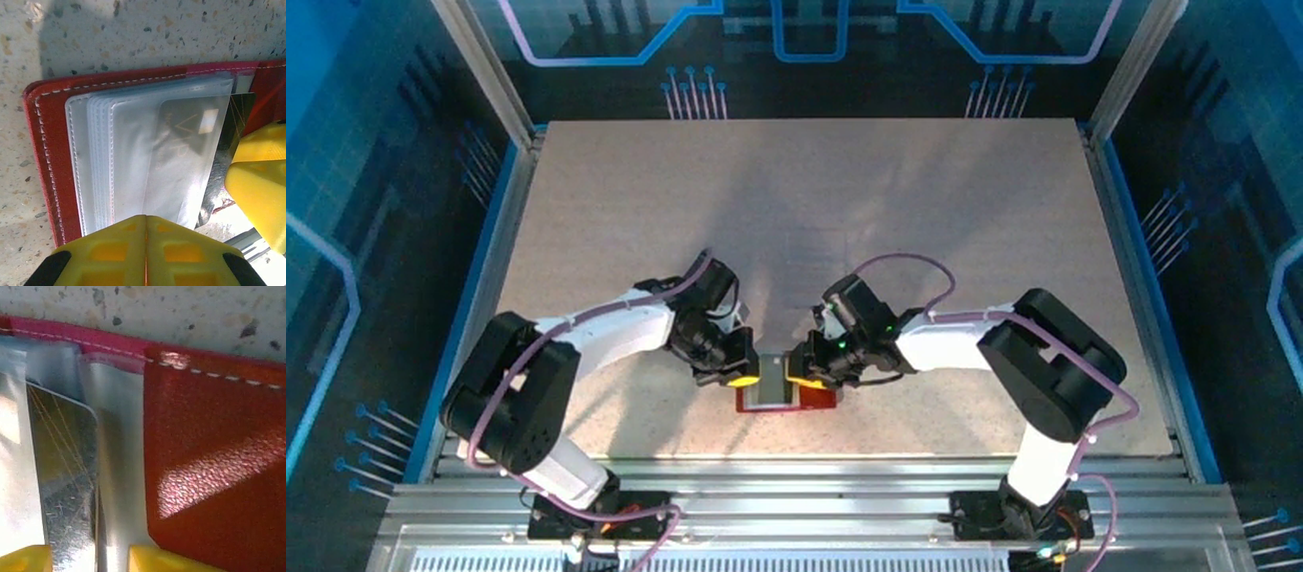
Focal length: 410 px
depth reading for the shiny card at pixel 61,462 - 9 cm
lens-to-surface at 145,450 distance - 8 cm
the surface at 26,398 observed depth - 9 cm
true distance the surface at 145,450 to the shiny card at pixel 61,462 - 2 cm
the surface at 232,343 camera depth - 7 cm
